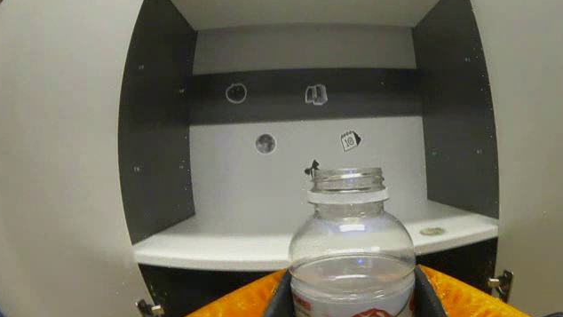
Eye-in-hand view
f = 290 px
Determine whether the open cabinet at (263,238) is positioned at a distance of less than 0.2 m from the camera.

no

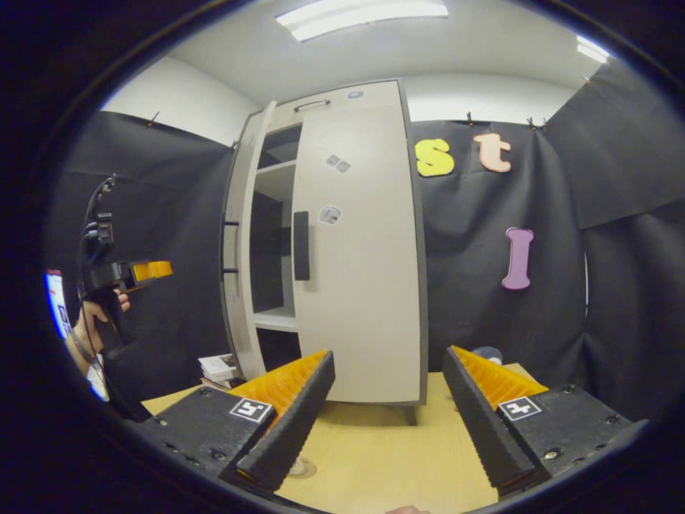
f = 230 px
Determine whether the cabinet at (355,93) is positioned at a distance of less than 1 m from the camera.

yes

